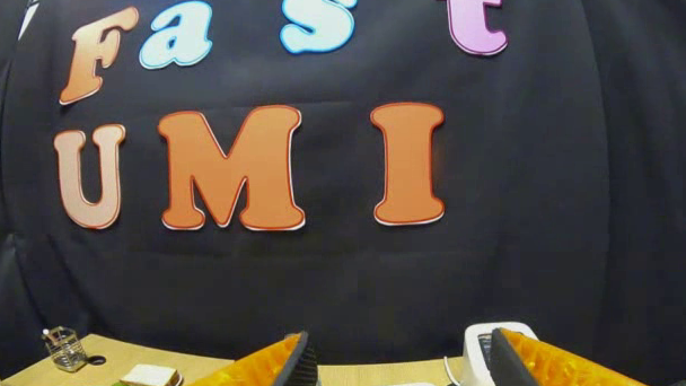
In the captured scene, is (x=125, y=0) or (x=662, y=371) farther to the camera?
(x=125, y=0)

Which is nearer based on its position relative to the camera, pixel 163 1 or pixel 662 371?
pixel 662 371

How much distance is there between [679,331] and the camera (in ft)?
1.496

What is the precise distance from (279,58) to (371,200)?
1.387 feet

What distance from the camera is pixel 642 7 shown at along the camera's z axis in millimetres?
557

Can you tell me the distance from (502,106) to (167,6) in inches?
36.52

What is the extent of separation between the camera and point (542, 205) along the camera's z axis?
0.757 metres

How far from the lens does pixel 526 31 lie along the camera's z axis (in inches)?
30.52

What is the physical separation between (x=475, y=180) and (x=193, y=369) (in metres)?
0.806

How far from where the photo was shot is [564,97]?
2.483ft

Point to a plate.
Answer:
[176, 385]

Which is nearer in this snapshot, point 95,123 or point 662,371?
point 662,371

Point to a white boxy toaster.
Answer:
[486,379]

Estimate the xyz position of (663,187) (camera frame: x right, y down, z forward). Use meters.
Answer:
(0.701, -0.004, 0.564)

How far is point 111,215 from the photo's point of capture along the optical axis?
29.85 inches

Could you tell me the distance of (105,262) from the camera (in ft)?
2.516

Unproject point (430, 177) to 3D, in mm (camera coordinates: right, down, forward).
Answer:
(193, -38, 780)

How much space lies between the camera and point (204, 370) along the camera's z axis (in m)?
0.664

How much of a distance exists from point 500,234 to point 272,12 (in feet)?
2.662
